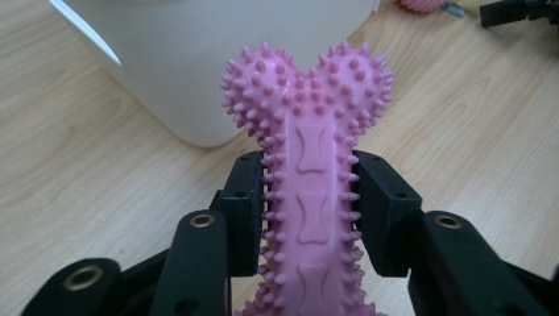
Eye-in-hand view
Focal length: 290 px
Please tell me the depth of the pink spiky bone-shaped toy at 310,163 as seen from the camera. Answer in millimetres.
79 millimetres
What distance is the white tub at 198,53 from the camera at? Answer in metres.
0.149 metres
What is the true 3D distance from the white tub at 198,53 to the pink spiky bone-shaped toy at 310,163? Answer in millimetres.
103 millimetres
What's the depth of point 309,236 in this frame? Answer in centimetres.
7.5 centimetres
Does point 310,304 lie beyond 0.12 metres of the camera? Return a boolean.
false
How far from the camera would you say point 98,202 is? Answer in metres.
0.216 metres
